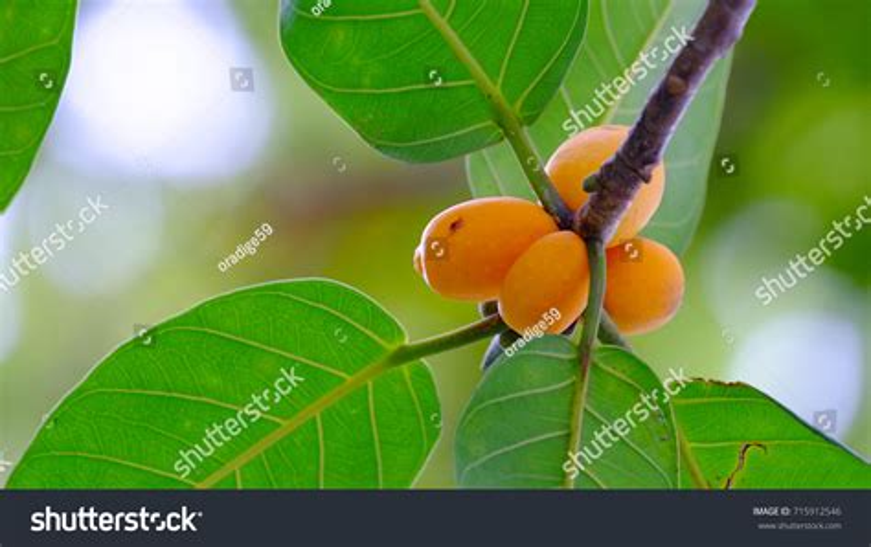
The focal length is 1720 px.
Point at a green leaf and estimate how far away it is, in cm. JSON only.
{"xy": [542, 423], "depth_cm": 24.8}
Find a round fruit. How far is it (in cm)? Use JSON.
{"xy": [478, 245], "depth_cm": 24.0}
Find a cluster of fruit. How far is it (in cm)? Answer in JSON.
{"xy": [554, 254], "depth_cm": 23.6}
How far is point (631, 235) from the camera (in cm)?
24.6
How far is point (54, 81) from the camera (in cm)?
24.2
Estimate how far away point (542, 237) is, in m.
0.239
